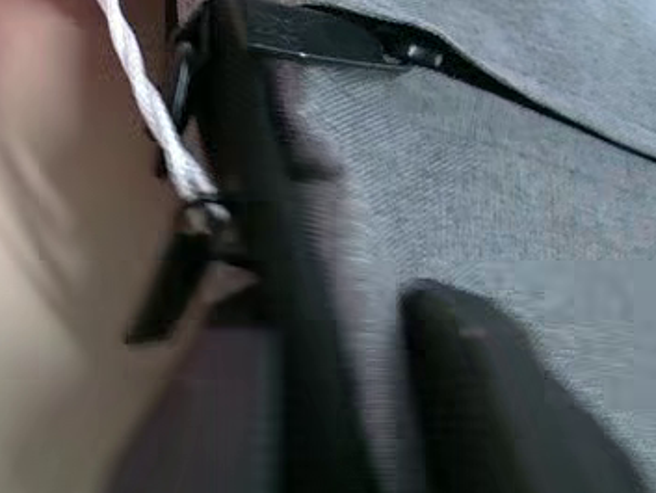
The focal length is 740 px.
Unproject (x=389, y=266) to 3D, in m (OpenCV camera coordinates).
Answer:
(0.008, 0.003, 0.095)

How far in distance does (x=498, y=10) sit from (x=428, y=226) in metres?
0.063

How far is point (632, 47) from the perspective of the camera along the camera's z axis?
7.13 inches

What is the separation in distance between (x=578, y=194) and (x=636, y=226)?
0.018 metres

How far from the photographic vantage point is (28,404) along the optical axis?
0.317ft

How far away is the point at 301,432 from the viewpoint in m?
0.074

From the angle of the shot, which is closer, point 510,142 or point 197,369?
point 197,369

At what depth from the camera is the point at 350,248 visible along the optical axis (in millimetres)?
89

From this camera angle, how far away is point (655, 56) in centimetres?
18.7

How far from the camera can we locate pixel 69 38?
0.429ft

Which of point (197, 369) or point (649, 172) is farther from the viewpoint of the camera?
point (649, 172)

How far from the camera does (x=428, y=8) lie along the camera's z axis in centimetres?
13.2

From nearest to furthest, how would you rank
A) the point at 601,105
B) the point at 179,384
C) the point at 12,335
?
the point at 179,384 < the point at 12,335 < the point at 601,105

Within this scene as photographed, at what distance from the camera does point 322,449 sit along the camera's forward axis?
2.87 inches

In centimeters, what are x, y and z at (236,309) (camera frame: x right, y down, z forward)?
(-1.0, 0.7, 8.3)

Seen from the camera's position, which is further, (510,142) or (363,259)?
(510,142)

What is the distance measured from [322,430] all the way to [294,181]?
3.1 centimetres

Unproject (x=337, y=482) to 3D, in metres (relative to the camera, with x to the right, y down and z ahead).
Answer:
(0.001, 0.023, 0.072)

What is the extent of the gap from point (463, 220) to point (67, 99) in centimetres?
7.0

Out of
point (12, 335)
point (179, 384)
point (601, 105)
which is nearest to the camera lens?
point (179, 384)

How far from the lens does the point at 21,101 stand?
118 millimetres

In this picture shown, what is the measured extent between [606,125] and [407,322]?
8.7 cm

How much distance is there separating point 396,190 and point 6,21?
0.074 metres
